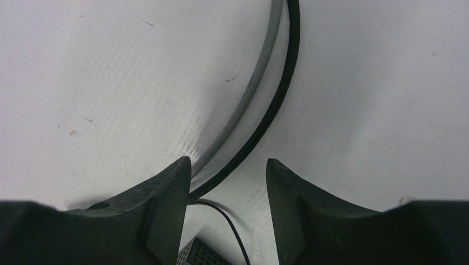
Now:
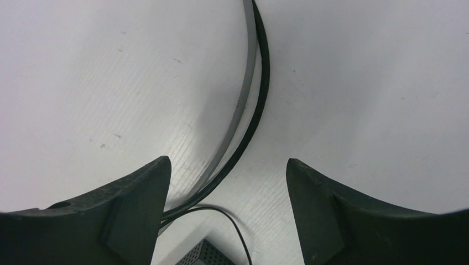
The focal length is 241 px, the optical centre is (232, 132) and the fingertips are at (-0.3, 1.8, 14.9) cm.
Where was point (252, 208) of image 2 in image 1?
[253, 205]
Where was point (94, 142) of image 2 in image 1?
[62, 128]
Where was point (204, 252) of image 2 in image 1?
[194, 252]
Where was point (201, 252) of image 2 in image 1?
[190, 253]
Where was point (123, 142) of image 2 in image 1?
[95, 127]
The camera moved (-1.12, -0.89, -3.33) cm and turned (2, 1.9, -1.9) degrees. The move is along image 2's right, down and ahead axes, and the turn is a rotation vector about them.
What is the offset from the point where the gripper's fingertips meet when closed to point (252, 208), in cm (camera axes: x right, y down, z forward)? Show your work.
Match in image 1: (253, 205)
Lens distortion: small
Corrected for the turn = (253, 205) rotated by (-2, -1.9, 1.9) degrees = (243, 215)
Disparity in x = 243 − 252 = -9 px, too small to triangulate
Depth by eye ≈ 20.0 cm
Right of the camera = (x − centre x) × depth / focal length = (252 − 232) × 20.0 / 241 = 1.7 cm
Down from the camera = (y − centre y) × depth / focal length = (208 − 132) × 20.0 / 241 = 6.3 cm
From the fingertips = (right, down, depth) − fingertips = (1.7, 6.3, 20.0) − (-0.3, 1.8, 14.9) = (2.0, 4.5, 5.1) cm
If I closed now, would that point be between the fingertips? no
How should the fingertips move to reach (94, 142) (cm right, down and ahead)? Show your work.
Match in image 1: (62, 128)
Lens distortion: small
Corrected for the turn = (62, 128) rotated by (-2, -1.9, 1.9) degrees = (50, 131)
Disparity in x = 50 − 94 = -44 px
Pixels from centre = 50 − 232 = -182 px
Depth = (focal length × move right − pixels from centre × move ahead) / disparity = (241 × (-1.12) − (-182) × (-3.33)) / (-44) = (-269.92 − 606.06) / (-44) = -875.98 / (-44) = 19.9 cm
Right of the camera ≈ -11.6 cm
Down from the camera ≈ 0.8 cm
From the fingertips = (right, down, depth) − fingertips = (-11.6, 0.8, 19.9) − (-0.3, 1.8, 14.9) = (-11.3, -1.0, 5.0) cm
If I closed now, would that point be between the fingertips? no
